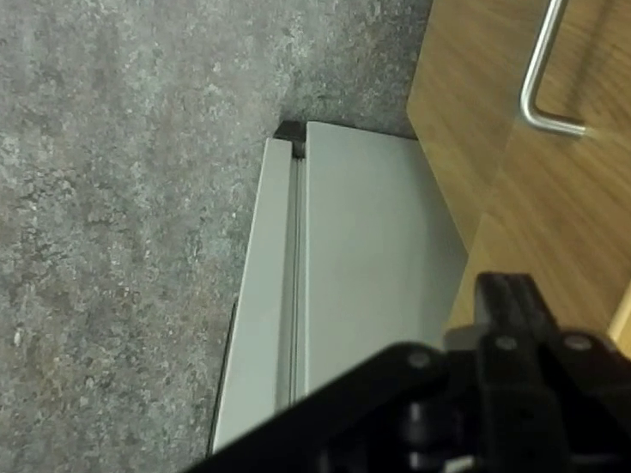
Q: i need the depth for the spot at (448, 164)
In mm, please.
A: Close to 634 mm.
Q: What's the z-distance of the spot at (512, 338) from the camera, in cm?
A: Roughly 12.5 cm from the viewpoint.
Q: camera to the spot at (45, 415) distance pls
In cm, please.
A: I'd estimate 136.1 cm.
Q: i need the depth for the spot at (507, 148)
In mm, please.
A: 327 mm or so.
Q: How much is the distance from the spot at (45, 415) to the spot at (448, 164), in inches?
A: Approximately 42.9 in.
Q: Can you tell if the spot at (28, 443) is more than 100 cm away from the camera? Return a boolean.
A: True
